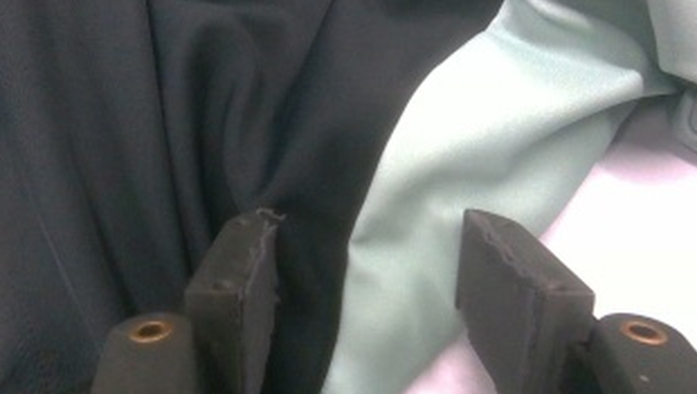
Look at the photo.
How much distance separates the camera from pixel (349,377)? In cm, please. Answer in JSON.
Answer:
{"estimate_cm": 10.0}
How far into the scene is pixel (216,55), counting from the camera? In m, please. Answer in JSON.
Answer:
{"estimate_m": 0.149}
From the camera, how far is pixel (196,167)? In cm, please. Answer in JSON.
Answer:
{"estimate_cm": 13.7}
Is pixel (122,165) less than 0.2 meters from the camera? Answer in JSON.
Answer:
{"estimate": true}
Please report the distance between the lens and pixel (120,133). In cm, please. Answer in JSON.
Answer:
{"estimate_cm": 14.3}
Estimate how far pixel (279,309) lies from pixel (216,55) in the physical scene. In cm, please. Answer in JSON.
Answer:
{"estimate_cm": 8.2}
